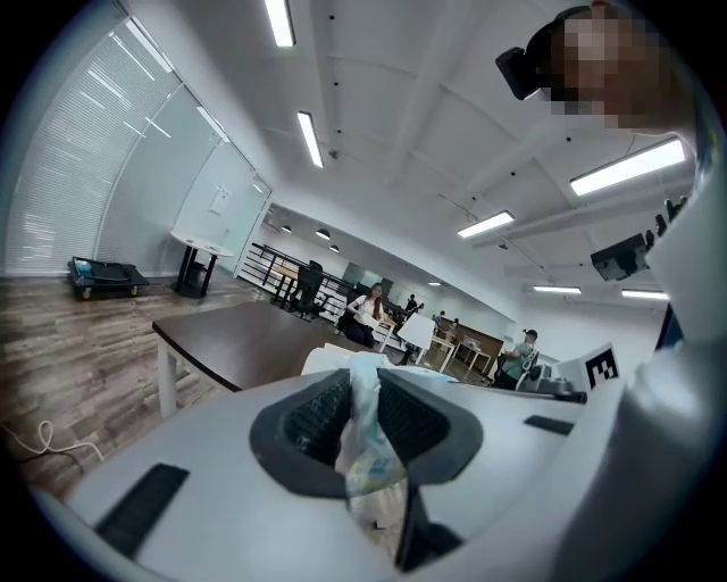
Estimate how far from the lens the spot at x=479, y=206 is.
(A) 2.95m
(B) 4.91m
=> (A) 2.95m
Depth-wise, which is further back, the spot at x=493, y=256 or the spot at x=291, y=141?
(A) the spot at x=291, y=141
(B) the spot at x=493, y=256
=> (B) the spot at x=493, y=256
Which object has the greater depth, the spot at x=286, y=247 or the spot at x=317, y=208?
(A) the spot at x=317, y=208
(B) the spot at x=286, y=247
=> (B) the spot at x=286, y=247
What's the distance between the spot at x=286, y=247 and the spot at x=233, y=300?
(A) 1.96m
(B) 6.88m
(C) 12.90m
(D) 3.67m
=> (D) 3.67m
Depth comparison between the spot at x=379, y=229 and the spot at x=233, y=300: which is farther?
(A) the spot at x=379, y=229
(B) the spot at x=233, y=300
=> (A) the spot at x=379, y=229
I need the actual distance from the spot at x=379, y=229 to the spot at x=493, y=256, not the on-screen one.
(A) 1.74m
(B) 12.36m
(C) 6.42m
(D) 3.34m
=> (D) 3.34m
